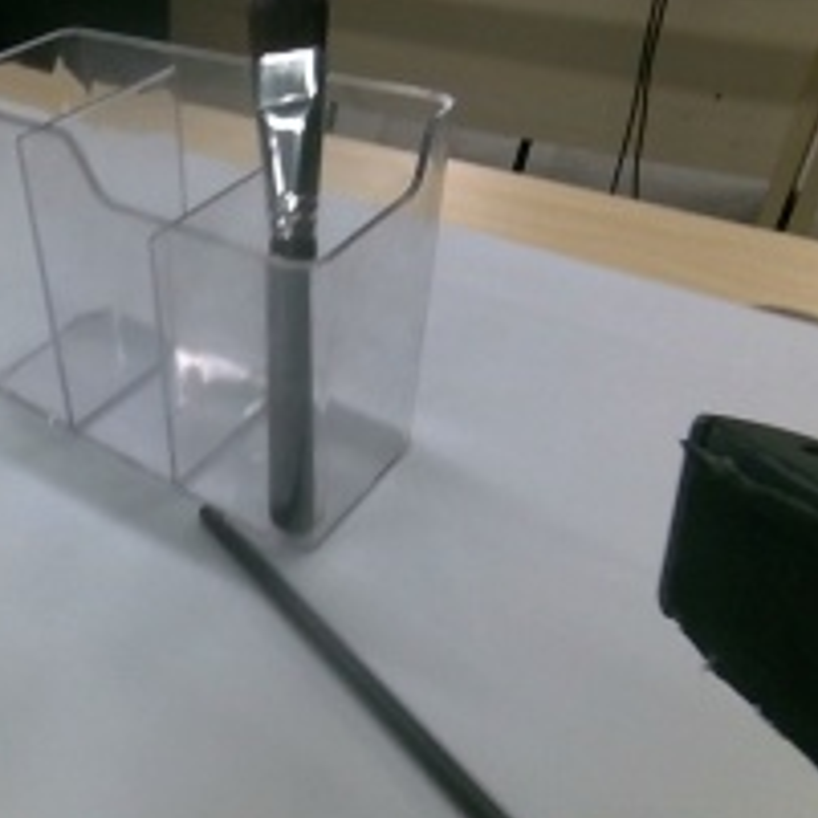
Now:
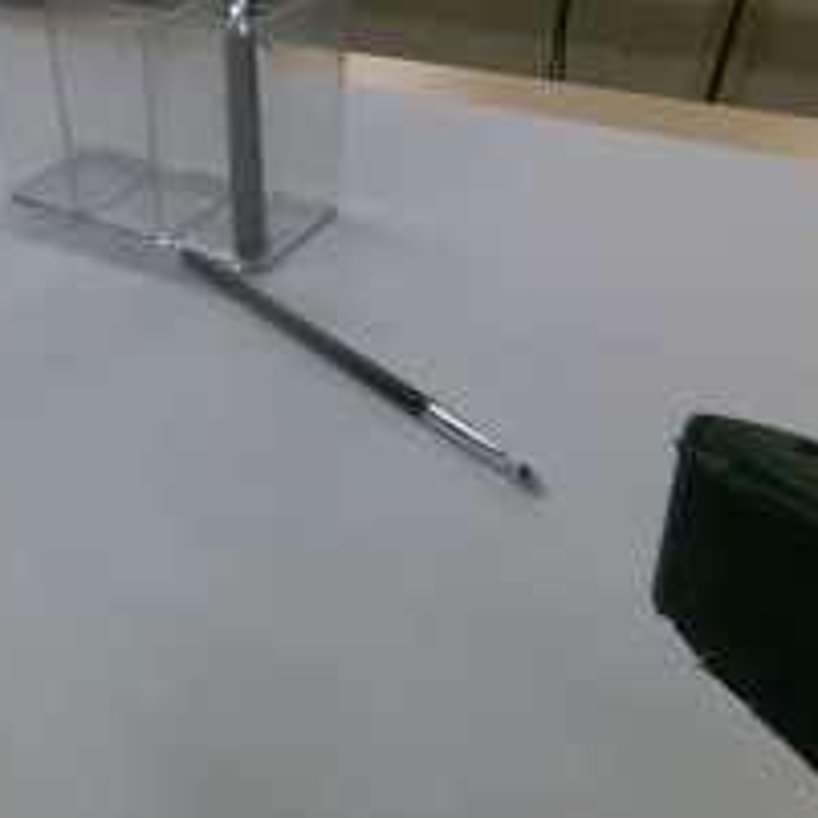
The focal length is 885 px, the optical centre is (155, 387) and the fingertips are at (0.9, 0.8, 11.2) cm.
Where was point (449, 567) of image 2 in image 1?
out of view
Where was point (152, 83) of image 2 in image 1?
[162, 274]
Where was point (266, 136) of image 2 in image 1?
[319, 384]
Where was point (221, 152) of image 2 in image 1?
[257, 361]
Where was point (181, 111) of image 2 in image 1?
[199, 304]
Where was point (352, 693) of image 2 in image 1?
out of view
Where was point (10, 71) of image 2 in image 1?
out of view
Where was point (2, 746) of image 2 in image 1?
out of view
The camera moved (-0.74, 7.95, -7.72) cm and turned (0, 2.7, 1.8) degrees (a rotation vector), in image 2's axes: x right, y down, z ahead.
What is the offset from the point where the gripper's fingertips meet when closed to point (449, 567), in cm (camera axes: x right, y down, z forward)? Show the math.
Match in image 1: out of view, so can't triangulate
Depth by eye ≈ 19.8 cm
Right of the camera = (x − centre x) × depth ÷ focal length = (449 − 155) × 19.8 ÷ 885 = 6.6 cm
Down from the camera = (y − centre y) × depth ÷ focal length = (567 − 387) × 19.8 ÷ 885 = 4.0 cm
Offset = (right, down, depth) − fingertips = (6.6, 4.0, 19.8) − (0.9, 0.8, 11.2) = (5.7, 3.2, 8.6) cm
If I closed now, would that point be between the fingertips? no
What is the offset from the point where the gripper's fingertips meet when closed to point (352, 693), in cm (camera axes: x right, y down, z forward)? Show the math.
Match in image 1: out of view, so can't triangulate
Depth by eye ≈ 17.6 cm
Right of the camera = (x − centre x) × depth ÷ focal length = (352 − 155) × 17.6 ÷ 885 = 3.9 cm
Down from the camera = (y − centre y) × depth ÷ focal length = (693 − 387) × 17.6 ÷ 885 = 6.1 cm
Offset = (right, down, depth) − fingertips = (3.9, 6.1, 17.6) − (0.9, 0.8, 11.2) = (3.0, 5.3, 6.4) cm
If I closed now, would that point be between the fingertips? no
